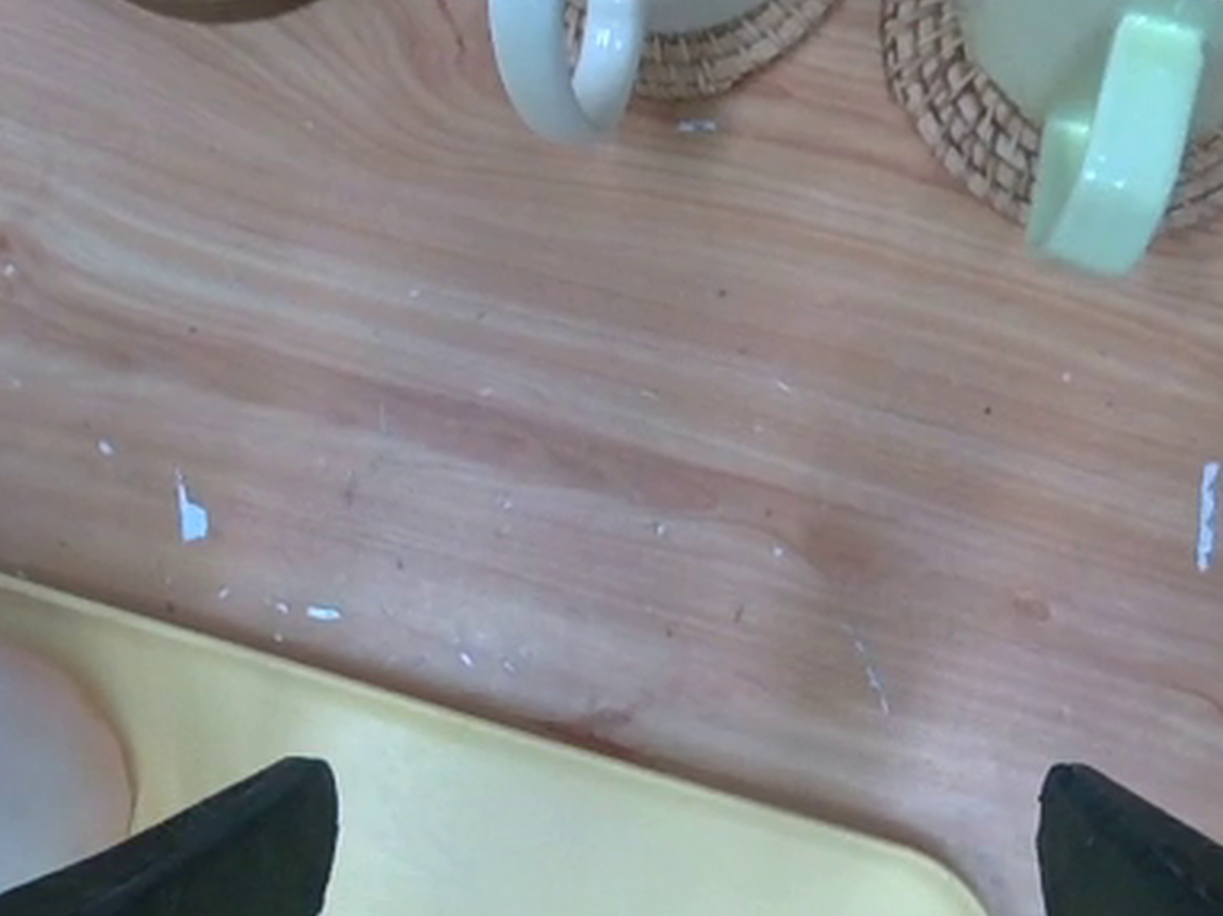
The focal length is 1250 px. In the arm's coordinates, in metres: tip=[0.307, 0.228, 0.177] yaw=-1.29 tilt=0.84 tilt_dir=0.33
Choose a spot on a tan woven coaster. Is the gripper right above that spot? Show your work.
Tan woven coaster: at (697, 65)
Going straight down, the gripper lands at: (741, 695)
Error right in the image ≈ -0.010 m
Error up in the image ≈ 0.151 m
Image right, in the arm's axes = (cos(yaw), sin(yaw)) = (cos(-1.29), sin(-1.29)) = (0.277, -0.961)
Image up, in the arm's axes = (-sin(yaw), cos(yaw)) = (0.961, 0.277)
Move = error right · image right + error up · image up = -0.010 · (0.277, -0.961) + 0.151 · (0.961, 0.277) = (0.142, 0.051) m
New position = tip + move = (0.307, 0.228) + (0.142, 0.051) = (0.449, 0.279) m
Distance to move = √(0.142² + 0.051²) = 0.151 m
Lined up (within 0.02 m)? 0.151 ≥ 0.02, so no
